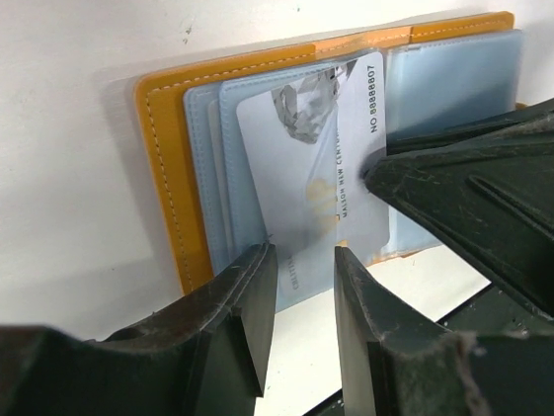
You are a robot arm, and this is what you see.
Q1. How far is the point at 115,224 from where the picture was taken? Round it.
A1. about 13 centimetres

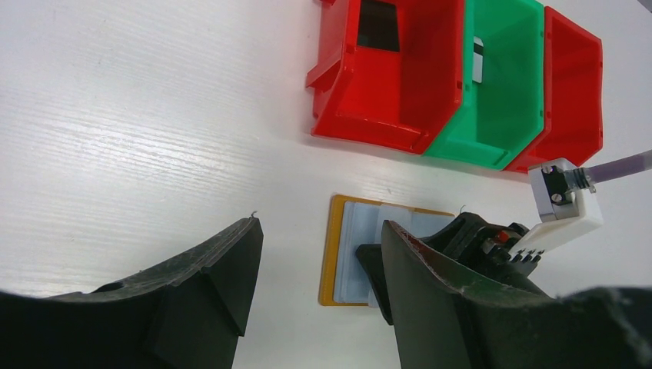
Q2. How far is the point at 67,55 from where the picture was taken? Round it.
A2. about 23 centimetres

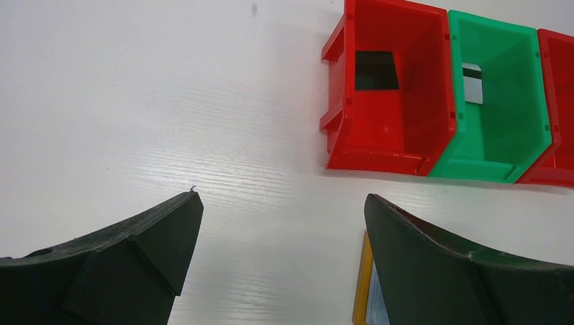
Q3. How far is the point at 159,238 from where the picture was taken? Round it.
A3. about 10 centimetres

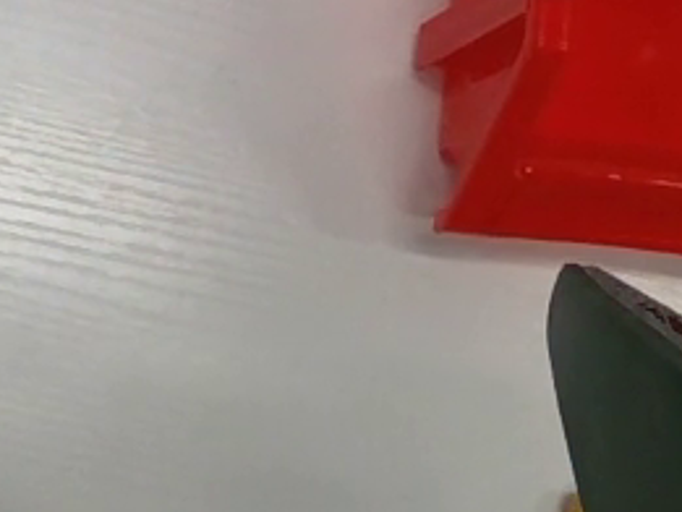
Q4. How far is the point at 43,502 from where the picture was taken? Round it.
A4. about 29 centimetres

